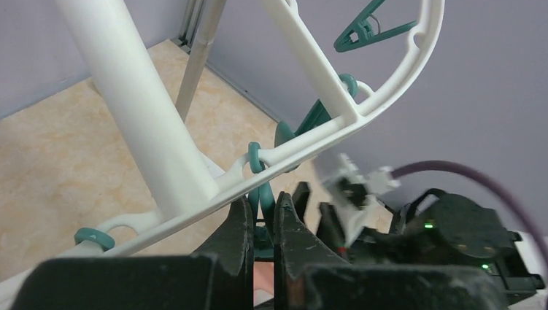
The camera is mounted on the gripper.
Need depth of the spot at x=55, y=238 from the camera. (Unit: centimeters) Format: JSON Answer: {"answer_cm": 43}
What is the distance between the camera and the spot at x=466, y=230? (Unit: centimeters) Format: JSON Answer: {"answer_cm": 25}
Report the point-to-point distance between the spot at x=466, y=230 and the spot at x=223, y=157. (Unit: centimeters) Format: JSON Answer: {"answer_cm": 47}
Is the spot at x=525, y=133 less than 40cm away from where the picture was taken? Format: JSON Answer: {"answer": false}
What depth does the camera see the spot at x=483, y=257 at? (Unit: centimeters) Format: JSON Answer: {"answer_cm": 24}
